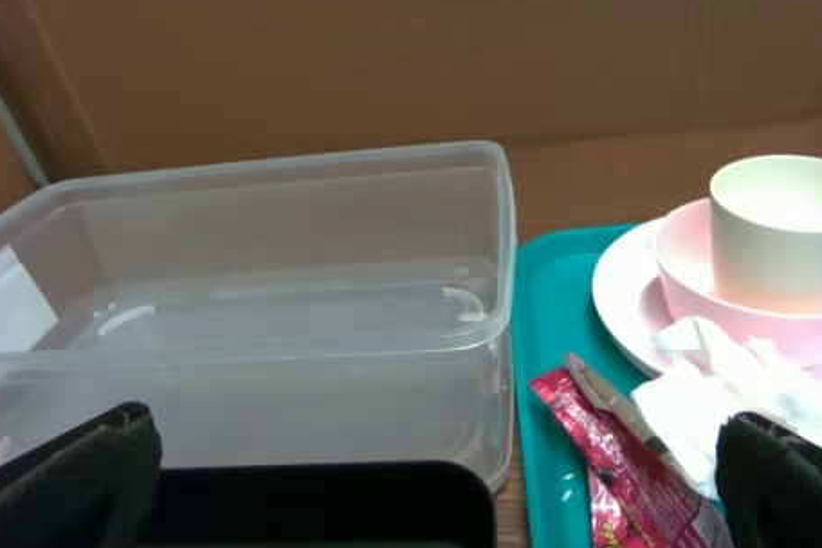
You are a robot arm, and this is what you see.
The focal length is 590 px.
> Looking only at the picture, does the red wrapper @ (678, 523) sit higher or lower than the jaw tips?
lower
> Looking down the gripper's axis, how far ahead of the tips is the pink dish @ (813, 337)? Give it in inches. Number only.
5.8
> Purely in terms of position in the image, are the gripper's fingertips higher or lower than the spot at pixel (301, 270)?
lower
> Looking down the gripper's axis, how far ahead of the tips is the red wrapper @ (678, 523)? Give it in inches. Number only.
3.1
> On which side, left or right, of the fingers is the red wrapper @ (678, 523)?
right
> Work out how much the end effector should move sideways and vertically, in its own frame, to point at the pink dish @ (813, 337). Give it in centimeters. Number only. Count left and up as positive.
(-17.2, -9.1)
